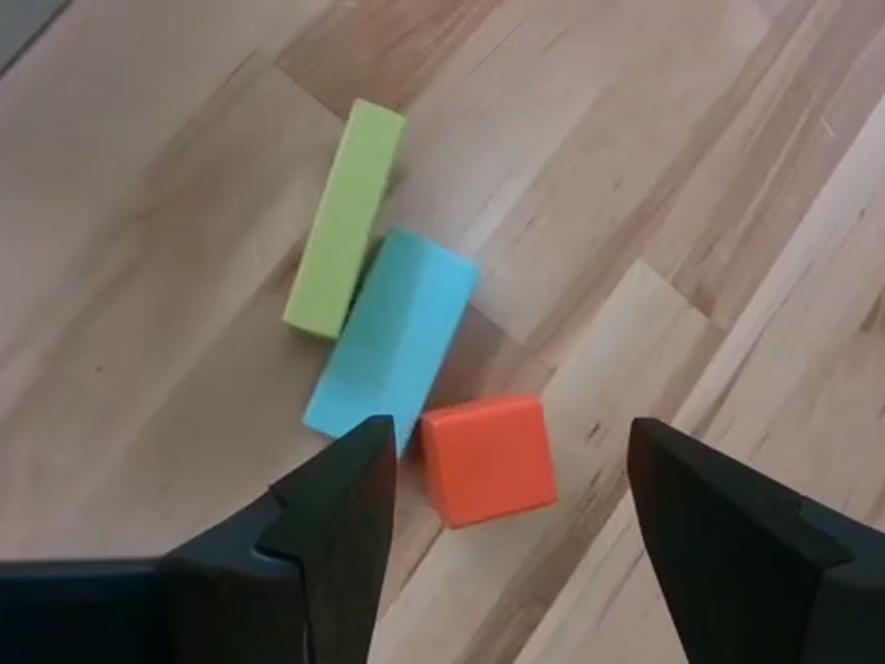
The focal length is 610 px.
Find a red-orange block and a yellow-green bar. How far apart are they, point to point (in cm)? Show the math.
Red-orange block: pixel (482, 437), depth ~ 16.1 cm
Yellow-green bar: pixel (338, 244), depth ~ 15.4 cm
Gap in the image plane ~ 6.2 cm
Depth gap = 16.1 - 15.4 = 0.7 cm
Total distance = sqrt(gap in the image plane**2 + depth gap**2) = sqrt(6.2**2 + 0.7**2) = 6.2 cm
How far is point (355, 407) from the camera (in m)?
0.168
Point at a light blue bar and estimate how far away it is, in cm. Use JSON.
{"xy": [407, 310], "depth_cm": 17.2}
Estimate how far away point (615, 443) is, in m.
0.203
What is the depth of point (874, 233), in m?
0.236
